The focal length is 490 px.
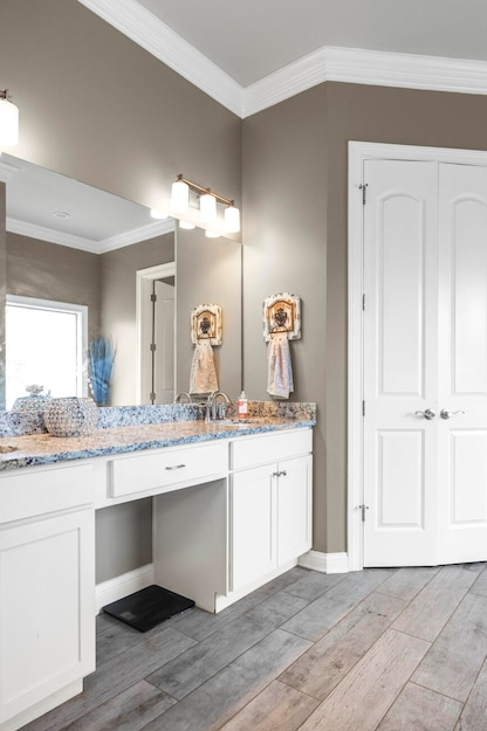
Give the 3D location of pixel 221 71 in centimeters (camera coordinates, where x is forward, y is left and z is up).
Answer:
(311, 13, 178)

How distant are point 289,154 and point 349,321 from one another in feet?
3.66

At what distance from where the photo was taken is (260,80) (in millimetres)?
3180

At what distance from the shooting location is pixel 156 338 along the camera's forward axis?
265 cm

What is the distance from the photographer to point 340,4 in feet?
8.45

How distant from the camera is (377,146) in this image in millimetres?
2896

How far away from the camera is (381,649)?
195cm

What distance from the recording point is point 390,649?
195 cm

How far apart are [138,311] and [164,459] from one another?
901 millimetres

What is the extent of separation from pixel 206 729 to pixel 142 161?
8.45ft

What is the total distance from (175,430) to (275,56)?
7.45 ft

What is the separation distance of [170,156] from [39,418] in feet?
5.40

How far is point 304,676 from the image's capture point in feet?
5.84

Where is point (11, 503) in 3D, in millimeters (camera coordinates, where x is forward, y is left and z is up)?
(1479, 701, -422)

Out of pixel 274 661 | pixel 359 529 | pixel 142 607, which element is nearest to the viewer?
pixel 274 661

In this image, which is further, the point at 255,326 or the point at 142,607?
the point at 255,326

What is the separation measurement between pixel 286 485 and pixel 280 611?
24.8 inches

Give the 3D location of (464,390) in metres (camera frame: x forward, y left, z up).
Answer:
(2.86, -1.32, -0.15)

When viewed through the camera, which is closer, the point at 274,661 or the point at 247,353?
the point at 274,661

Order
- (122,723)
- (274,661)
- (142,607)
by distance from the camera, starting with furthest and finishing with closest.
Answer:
(142,607) > (274,661) > (122,723)

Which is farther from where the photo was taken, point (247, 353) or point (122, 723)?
point (247, 353)

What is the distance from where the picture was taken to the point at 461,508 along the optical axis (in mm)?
2843

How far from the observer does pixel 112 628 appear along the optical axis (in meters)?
2.18
